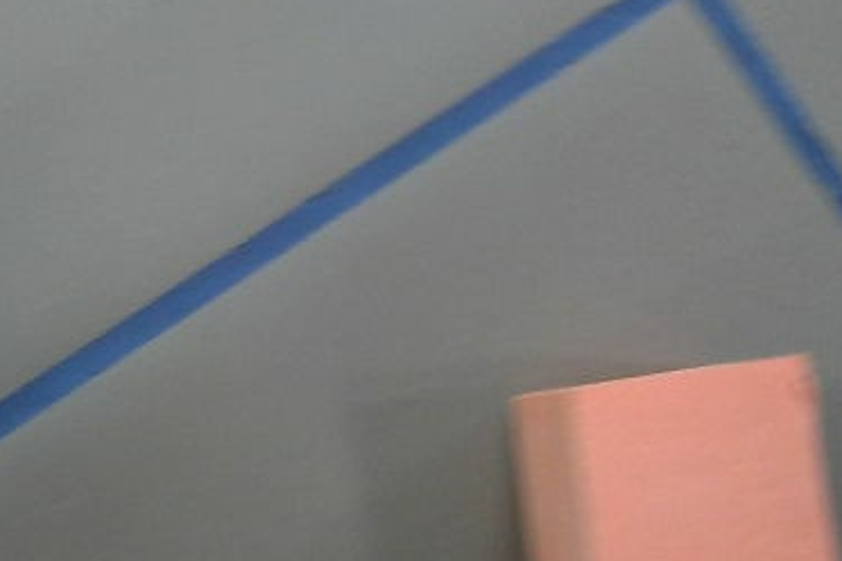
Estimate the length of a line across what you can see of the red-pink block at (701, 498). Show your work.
Real span: about 7.7 cm
Edges: (524, 526), (824, 480)
Apparent span = sqrt((824 - 524)^2 + (526 - 480)^2) = 304 px
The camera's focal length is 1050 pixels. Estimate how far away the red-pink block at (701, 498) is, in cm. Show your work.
Distance from the camera = focal length * real span / apparent span = 1050 * 7.7 / 304 = 26.6 cm
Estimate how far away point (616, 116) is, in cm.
30.4
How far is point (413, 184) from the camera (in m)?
0.30
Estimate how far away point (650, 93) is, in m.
0.30
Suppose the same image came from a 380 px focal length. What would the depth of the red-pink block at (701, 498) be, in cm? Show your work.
Distance from the camera = focal length * real span / apparent span = 380 * 7.7 / 304 = 9.6 cm
